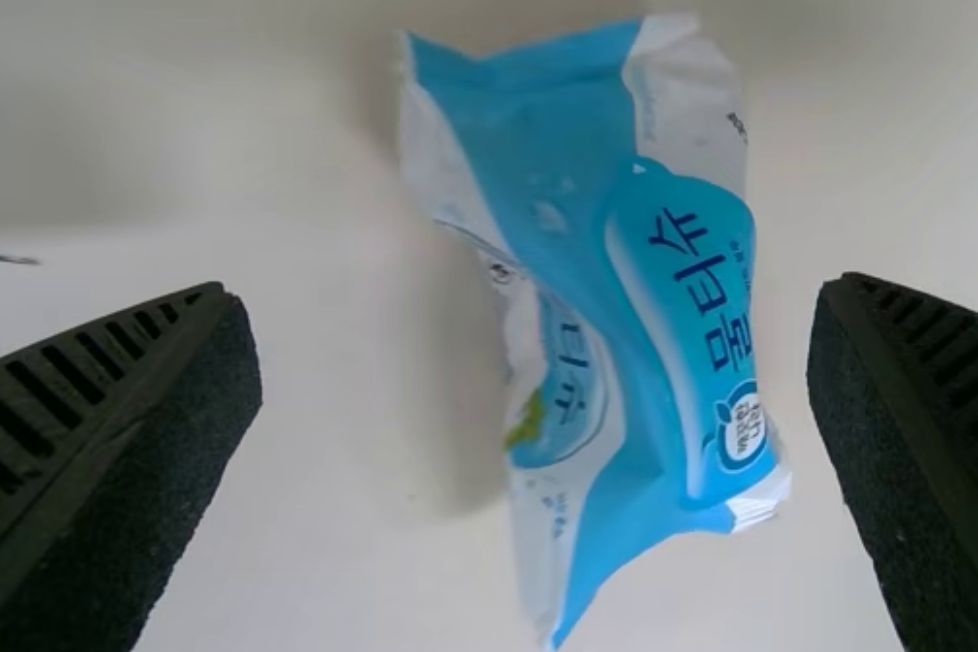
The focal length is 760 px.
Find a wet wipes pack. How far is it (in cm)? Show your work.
Pixel: (583, 154)
Opposite edges: (559, 37), (625, 561)
Apparent size = sqrt((625 - 559)^2 + (561 - 37)^2) = 528 px
Actual size: about 11.5 cm
Distance = focal length * actual size / apparent size = 760 * 11.5 / 528 = 16.6 cm
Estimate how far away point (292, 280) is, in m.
0.176
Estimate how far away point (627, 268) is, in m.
0.146
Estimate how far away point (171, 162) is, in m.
0.162
